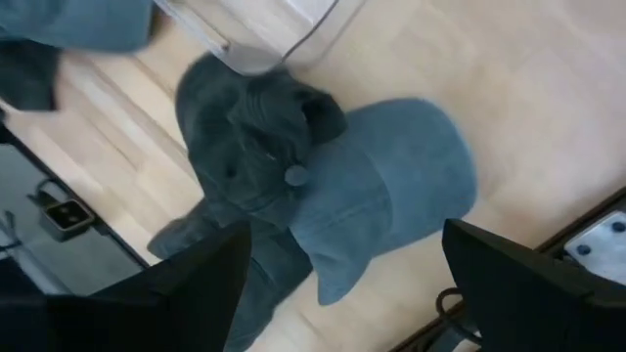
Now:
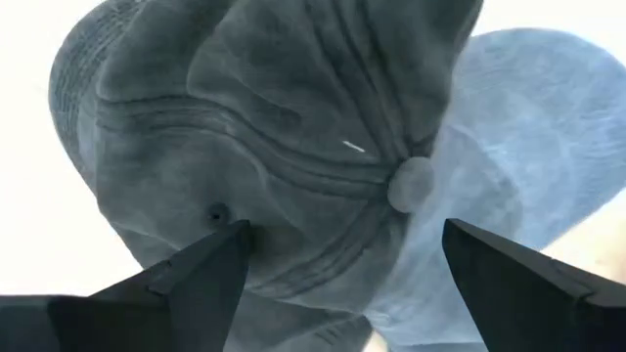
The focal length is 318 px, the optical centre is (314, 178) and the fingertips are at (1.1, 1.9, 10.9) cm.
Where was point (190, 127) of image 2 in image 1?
[227, 134]
